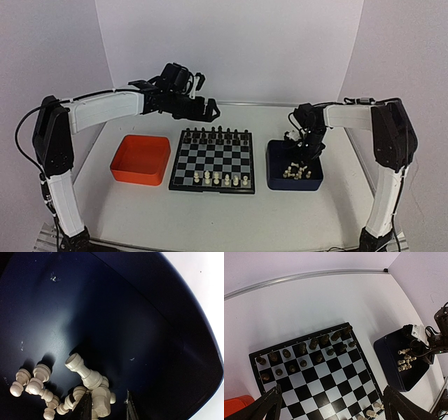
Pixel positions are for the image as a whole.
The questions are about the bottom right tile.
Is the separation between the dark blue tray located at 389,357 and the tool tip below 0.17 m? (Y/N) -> N
